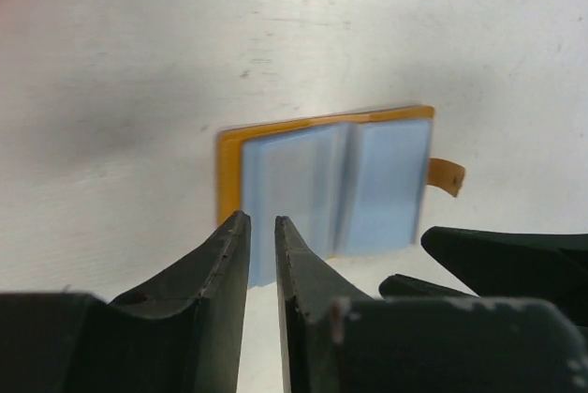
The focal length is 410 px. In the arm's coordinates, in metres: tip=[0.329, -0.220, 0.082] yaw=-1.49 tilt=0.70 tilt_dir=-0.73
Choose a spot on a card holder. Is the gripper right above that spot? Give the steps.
Card holder: at (228, 172)
Where the gripper would land: (191, 159)
Error right in the image ~ 0.019 m
Error up in the image ~ -0.011 m
Image right, in the arm's axes = (cos(yaw), sin(yaw)) = (cos(-1.49), sin(-1.49)) = (0.081, -0.997)
Image up, in the arm's axes = (-sin(yaw), cos(yaw)) = (0.997, 0.081)
Move = error right * image right + error up * image up = 0.019 * (0.081, -0.997) + (-0.011) * (0.997, 0.081) = (-0.009, -0.020) m
Goal = tip + move = (0.329, -0.220) + (-0.009, -0.020) = (0.320, -0.240) m
Distance to move = sqrt((-0.009)**2 + (-0.020)**2) = 0.022 m
Lined up (within 0.02 m)? 0.022 >= 0.02, so no
